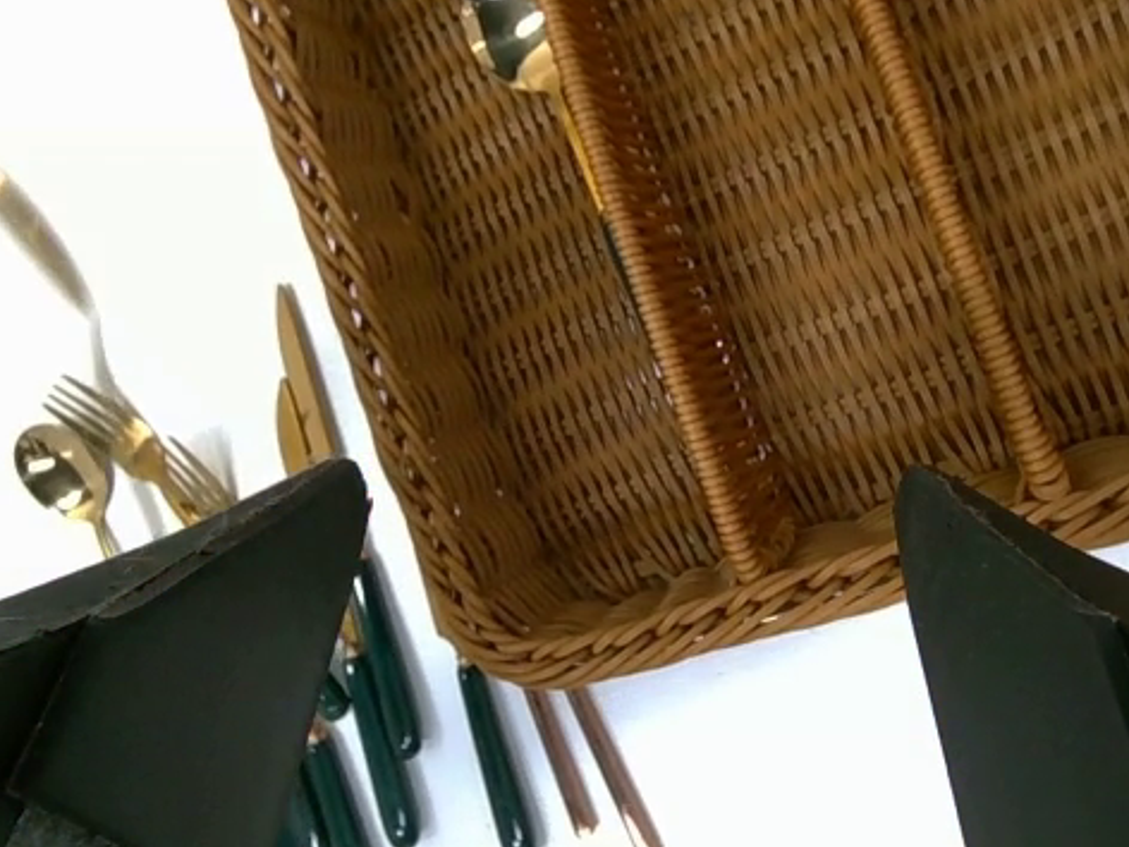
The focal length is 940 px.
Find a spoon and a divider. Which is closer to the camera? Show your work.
Spoon: at (58, 470), depth ≈ 40.1 cm
Divider: at (1036, 453), depth ≈ 24.3 cm
Comparison: 24.3 < 40.1
Closer: divider
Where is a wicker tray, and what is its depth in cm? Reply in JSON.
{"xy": [989, 111], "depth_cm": 29.2}
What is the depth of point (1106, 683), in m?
0.08
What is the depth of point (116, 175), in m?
0.40
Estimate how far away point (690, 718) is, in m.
0.34
